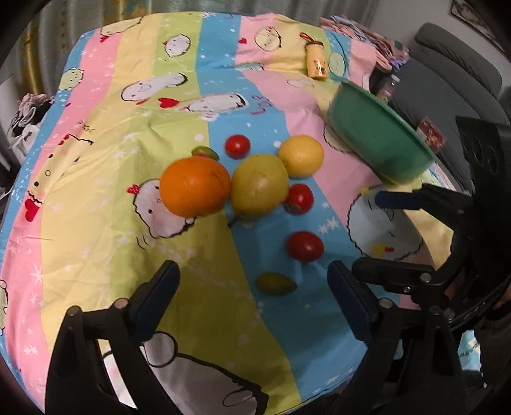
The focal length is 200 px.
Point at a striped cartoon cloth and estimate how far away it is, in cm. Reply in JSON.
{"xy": [96, 192], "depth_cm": 16.4}
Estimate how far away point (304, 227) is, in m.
0.198
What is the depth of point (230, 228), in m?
0.186
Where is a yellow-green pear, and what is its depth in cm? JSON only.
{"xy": [259, 184], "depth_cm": 16.7}
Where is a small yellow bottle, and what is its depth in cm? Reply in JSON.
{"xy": [315, 62], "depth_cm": 47.1}
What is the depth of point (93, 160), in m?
0.179
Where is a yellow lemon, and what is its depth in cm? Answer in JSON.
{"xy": [301, 155], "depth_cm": 20.9}
